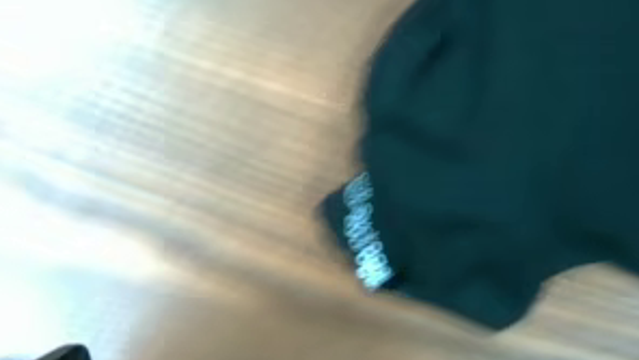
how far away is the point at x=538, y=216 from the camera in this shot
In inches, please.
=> 16.9 in
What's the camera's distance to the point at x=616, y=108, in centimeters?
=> 42.7 cm
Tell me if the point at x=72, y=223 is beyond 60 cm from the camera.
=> no
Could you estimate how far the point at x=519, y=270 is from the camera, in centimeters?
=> 43.4 cm
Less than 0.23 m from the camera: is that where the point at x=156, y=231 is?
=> no
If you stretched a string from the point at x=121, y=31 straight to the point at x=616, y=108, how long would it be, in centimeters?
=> 30.4 cm
